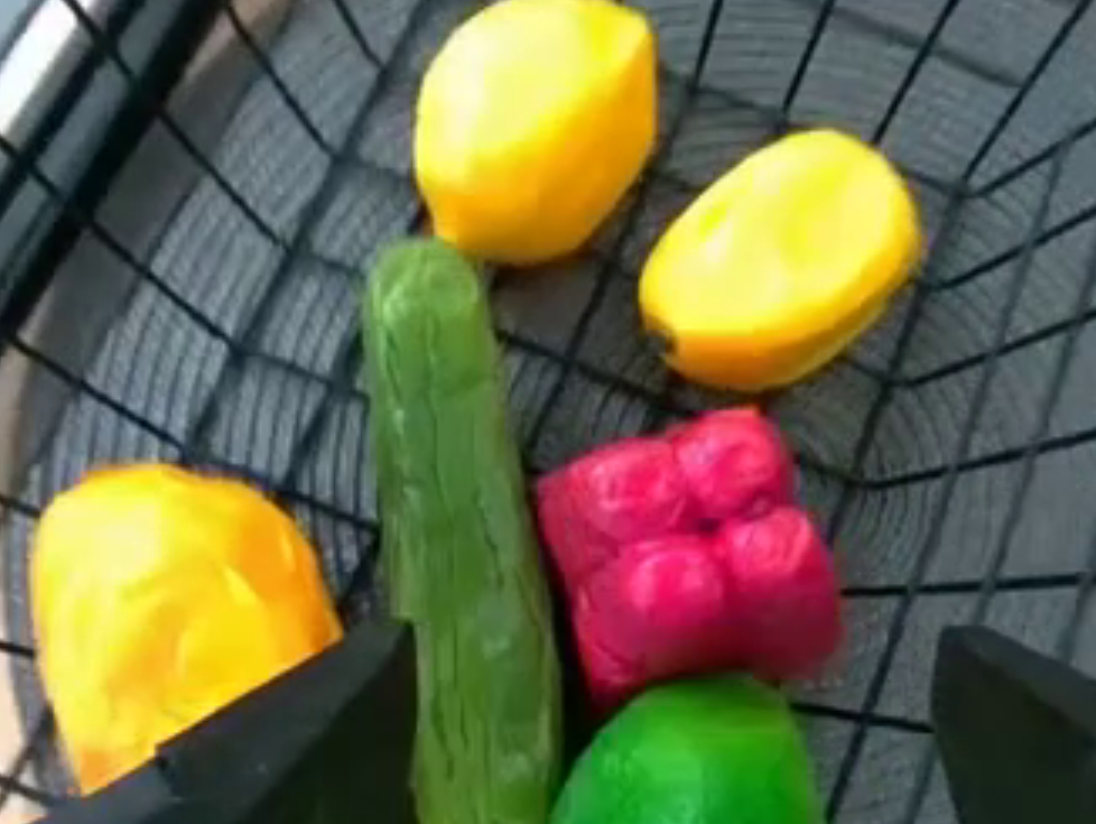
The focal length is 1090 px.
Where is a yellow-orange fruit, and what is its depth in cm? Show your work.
Pixel: (173, 613)
Edge pixels: (37, 658), (296, 529)
Span in the image = √((296 − 37)² + (658 − 529)²) = 289 px
True span ≈ 5.2 cm
Depth = focal length × true span ÷ span in the image = 1090 × 5.2 ÷ 289 = 19.6 cm
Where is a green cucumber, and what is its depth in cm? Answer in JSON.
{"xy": [465, 613], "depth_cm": 20.6}
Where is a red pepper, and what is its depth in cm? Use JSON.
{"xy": [684, 546], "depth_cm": 19.3}
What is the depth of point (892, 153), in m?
0.288
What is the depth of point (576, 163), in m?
0.239
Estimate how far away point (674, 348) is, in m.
0.240
